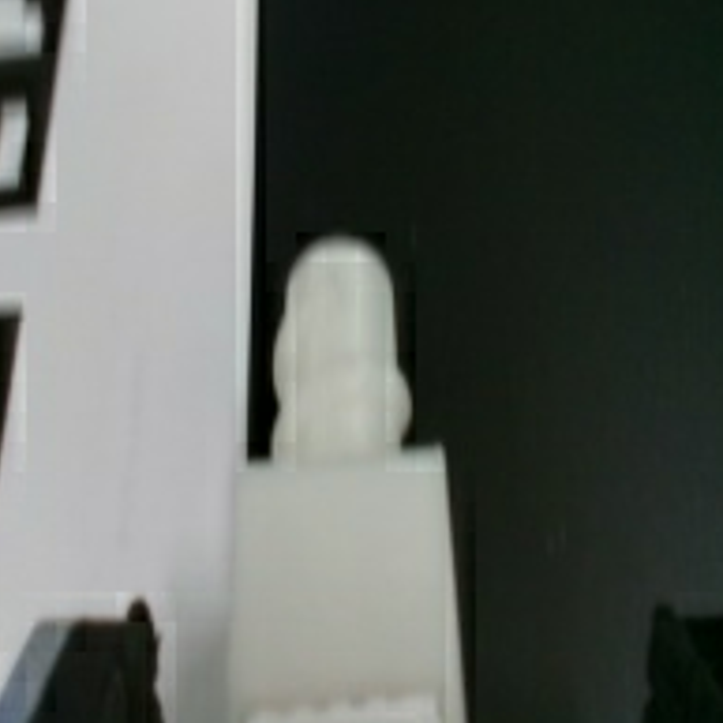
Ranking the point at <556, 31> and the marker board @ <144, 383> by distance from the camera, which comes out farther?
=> the point at <556, 31>
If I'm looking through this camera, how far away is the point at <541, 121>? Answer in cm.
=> approx. 14.6 cm
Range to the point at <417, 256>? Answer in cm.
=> approx. 13.4 cm
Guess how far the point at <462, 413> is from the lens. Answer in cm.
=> approx. 12.3 cm
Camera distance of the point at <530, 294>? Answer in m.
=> approx. 0.131 m
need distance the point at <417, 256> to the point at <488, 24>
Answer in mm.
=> approx. 47 mm
